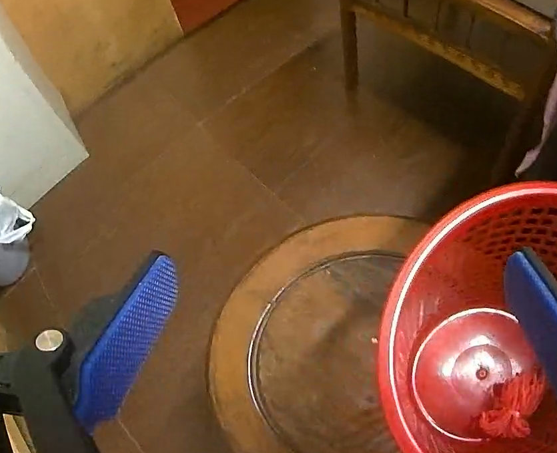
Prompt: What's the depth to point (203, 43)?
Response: Somewhere near 1.235 meters.

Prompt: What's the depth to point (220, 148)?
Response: Somewhere near 1.000 meters.

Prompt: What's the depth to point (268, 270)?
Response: Somewhere near 0.427 meters.

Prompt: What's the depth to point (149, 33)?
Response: Somewhere near 1.291 meters.

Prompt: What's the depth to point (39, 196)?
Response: Somewhere near 1.014 meters.

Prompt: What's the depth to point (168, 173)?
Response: Somewhere near 0.995 meters.

